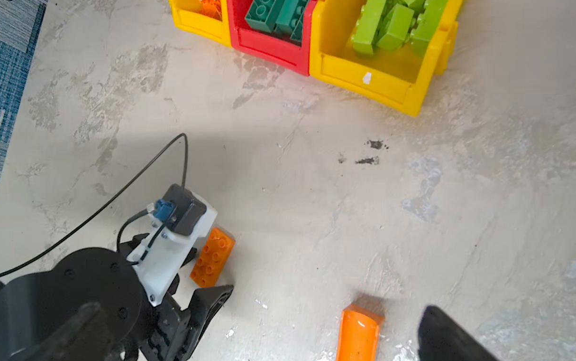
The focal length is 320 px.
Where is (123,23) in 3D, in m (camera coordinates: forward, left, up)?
(0.549, 0.308, 0.275)

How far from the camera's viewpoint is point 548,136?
28.9 centimetres

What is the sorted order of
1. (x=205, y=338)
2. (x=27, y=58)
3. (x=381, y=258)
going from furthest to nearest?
(x=27, y=58)
(x=205, y=338)
(x=381, y=258)

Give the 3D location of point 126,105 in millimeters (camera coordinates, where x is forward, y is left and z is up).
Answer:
(504, 269, 118)

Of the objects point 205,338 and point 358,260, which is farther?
point 205,338

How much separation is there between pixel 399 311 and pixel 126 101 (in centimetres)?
47.7

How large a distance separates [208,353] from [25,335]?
24.9 centimetres

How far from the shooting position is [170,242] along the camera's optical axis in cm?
27.9

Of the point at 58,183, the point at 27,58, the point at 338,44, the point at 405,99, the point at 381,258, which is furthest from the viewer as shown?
the point at 27,58

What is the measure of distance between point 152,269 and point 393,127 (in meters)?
0.263

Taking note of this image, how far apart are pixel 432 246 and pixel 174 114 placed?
1.199 feet

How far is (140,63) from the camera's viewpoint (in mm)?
510

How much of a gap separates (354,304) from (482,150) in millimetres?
178

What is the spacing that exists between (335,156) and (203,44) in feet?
0.878

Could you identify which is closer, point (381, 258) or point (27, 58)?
point (381, 258)

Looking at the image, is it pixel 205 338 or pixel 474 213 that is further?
pixel 205 338

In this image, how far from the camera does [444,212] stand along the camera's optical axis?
0.310 meters

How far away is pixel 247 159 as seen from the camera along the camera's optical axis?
399mm

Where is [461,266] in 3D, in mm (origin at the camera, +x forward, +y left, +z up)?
(299, -148, -67)

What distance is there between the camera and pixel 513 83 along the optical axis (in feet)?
0.995

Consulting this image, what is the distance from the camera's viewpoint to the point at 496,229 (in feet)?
0.964

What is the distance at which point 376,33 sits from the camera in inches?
12.92

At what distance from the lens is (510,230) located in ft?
0.950
